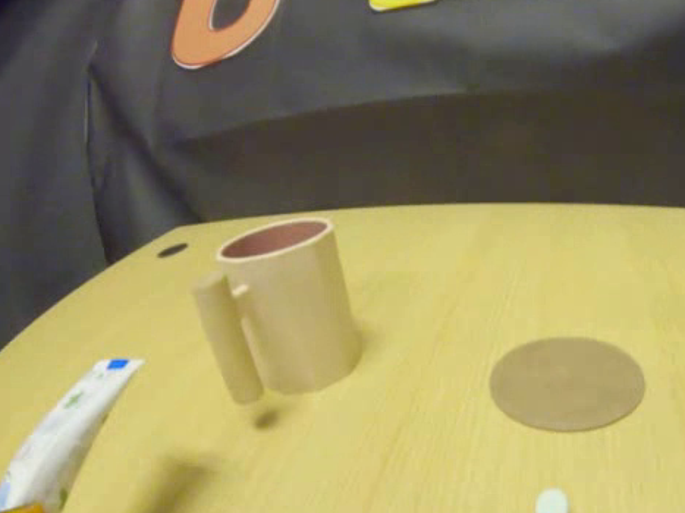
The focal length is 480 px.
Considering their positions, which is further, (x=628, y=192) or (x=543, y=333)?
(x=628, y=192)

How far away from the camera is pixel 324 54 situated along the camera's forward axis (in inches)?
27.69

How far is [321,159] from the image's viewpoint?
0.76m

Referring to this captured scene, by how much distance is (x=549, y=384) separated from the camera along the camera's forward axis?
0.781 feet

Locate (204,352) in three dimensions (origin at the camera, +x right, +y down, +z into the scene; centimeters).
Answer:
(-12.3, 8.0, 38.2)

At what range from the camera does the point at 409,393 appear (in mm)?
266

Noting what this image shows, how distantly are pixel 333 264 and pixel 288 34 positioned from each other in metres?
0.63

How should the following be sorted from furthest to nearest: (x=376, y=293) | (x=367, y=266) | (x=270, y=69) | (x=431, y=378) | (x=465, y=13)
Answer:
(x=270, y=69) > (x=465, y=13) > (x=367, y=266) > (x=376, y=293) > (x=431, y=378)

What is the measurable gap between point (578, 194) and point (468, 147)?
17.7cm

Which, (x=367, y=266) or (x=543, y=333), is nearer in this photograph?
(x=543, y=333)

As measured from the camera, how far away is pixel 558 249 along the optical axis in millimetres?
448

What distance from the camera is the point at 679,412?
0.19 metres

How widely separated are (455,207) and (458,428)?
19.37 inches

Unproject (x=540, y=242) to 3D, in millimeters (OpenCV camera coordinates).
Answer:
(211, -20, 475)

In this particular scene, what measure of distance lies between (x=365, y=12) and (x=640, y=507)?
2.496 feet

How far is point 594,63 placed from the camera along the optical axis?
0.51 meters

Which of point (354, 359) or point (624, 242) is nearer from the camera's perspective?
point (354, 359)

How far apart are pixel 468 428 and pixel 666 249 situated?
344 mm

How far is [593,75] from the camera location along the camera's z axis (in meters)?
0.52

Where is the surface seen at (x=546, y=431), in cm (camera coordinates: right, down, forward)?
(9.8, 10.0, 20.4)

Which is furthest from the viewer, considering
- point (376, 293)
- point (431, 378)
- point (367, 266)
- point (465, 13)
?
point (465, 13)

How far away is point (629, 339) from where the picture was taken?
265mm

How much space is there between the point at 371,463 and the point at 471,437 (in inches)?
2.14
